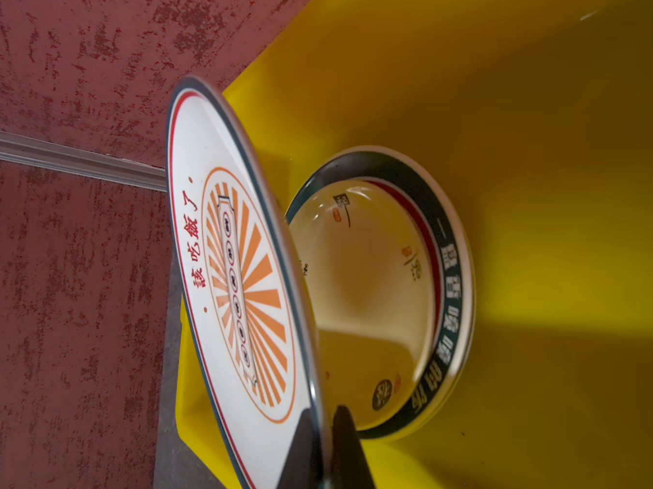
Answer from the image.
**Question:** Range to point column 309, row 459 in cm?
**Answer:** 7.3

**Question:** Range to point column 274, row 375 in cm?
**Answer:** 14.5

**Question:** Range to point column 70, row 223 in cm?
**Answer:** 58.2

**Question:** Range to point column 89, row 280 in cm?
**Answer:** 59.3

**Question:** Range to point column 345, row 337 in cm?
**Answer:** 23.1

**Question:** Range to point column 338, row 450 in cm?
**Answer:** 7.5

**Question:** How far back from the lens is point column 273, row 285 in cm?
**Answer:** 13.4

